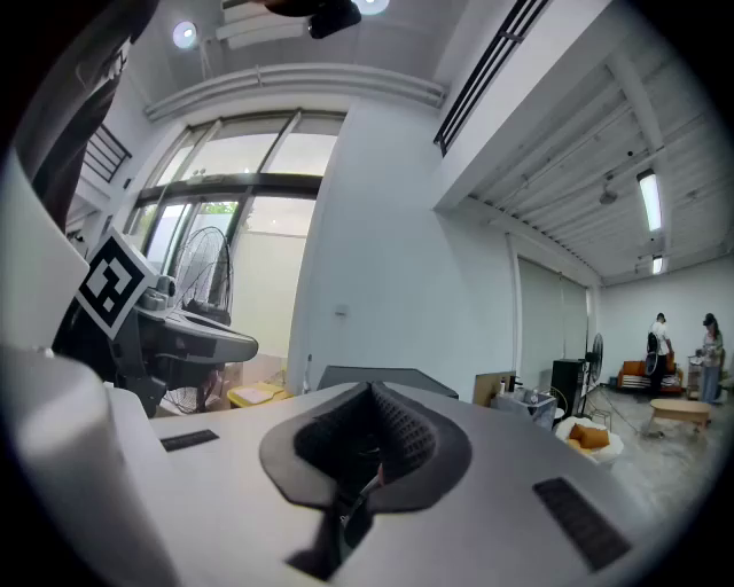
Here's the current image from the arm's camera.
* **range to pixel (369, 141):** 1.77 m
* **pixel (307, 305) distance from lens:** 1.36 m
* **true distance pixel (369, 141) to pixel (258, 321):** 2.47 m
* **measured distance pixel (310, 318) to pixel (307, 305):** 0.10 m
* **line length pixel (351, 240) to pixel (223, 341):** 1.48 m
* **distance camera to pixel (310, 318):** 1.35 m
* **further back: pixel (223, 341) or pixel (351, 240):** pixel (351, 240)
